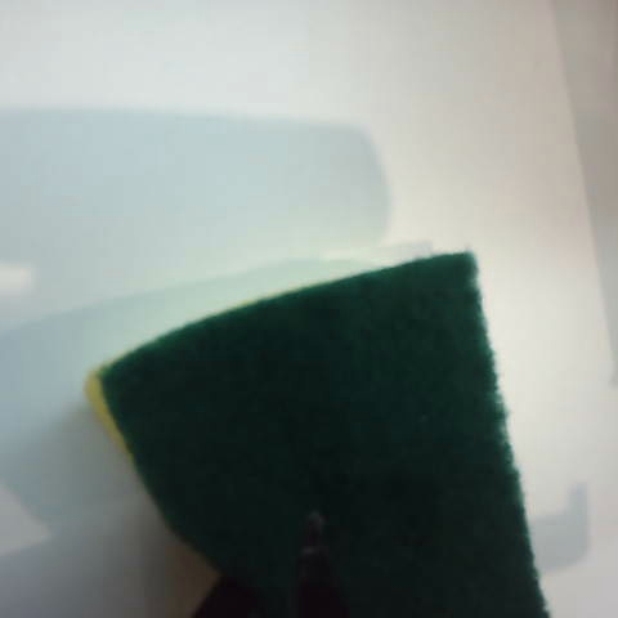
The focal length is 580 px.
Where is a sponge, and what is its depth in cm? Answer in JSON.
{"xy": [343, 399], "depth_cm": 9.6}
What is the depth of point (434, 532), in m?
0.101
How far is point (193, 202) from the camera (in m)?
0.116
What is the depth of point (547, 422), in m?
0.151
